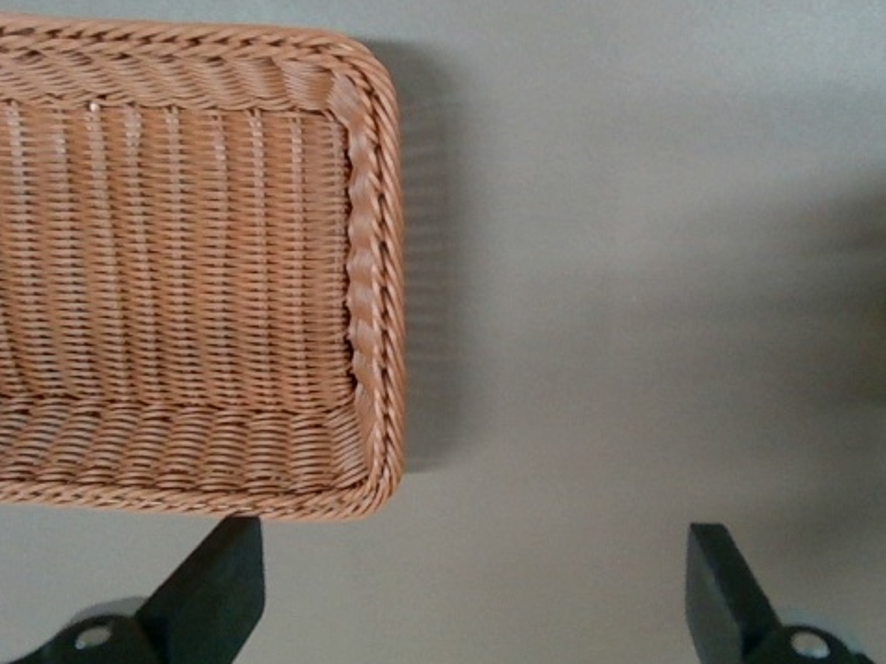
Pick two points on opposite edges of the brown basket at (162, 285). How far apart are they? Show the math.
True span ≈ 24.6 cm
Edges: (161, 25), (161, 510)
Span in pixels = 510 − 25 = 485 px
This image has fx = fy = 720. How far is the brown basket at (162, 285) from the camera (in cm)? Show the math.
Depth = focal length × true span / span in pixels = 720 × 24.6 / 485 = 36.5 cm
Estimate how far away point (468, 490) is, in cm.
44.4
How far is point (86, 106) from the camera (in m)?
0.38
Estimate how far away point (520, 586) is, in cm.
46.2
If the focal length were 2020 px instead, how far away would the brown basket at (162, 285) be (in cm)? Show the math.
Depth = focal length × true span / span in pixels = 2020 × 24.6 / 485 = 102.5 cm
